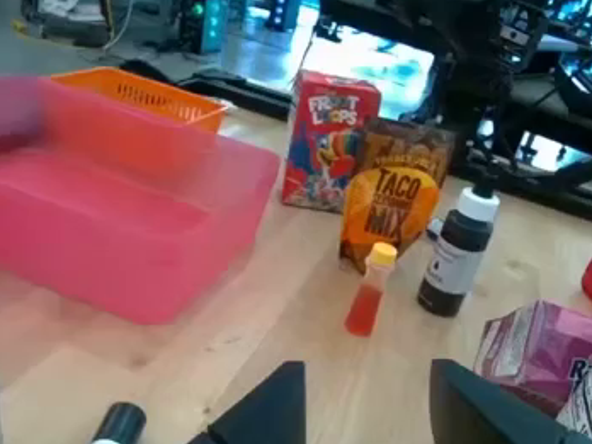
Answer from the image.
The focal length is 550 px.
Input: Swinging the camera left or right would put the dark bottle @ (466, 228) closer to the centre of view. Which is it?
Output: right
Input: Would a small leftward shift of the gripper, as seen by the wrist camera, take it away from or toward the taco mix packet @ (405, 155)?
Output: away from
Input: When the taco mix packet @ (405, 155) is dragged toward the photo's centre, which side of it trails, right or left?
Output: right
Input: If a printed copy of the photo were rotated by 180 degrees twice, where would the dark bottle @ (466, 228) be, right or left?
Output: right
